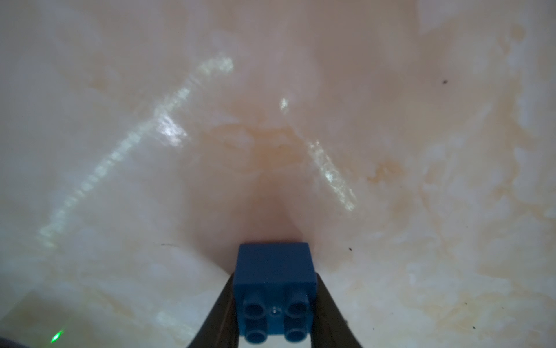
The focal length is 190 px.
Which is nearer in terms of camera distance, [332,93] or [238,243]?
[332,93]

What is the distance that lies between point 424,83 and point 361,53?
2.7 cm

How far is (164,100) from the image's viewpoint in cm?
6.6

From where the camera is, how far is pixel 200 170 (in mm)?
76

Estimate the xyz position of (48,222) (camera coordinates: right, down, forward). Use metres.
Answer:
(-0.093, 0.020, 0.079)

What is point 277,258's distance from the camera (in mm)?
83

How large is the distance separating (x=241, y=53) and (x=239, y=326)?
9.6 cm

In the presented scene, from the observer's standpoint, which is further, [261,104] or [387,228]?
[387,228]

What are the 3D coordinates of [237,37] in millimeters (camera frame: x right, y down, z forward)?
(-11, -39, 60)

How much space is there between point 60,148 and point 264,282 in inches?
3.38

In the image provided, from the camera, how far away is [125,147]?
0.070 metres

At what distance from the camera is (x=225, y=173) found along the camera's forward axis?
0.077m

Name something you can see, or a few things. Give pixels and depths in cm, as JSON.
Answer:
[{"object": "lone blue brick", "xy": [274, 264], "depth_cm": 8.0}]

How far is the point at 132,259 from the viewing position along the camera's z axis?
90mm

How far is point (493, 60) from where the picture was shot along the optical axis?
0.226ft

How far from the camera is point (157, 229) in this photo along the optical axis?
8.5cm

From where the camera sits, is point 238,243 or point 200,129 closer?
point 200,129

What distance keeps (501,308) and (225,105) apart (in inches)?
8.32
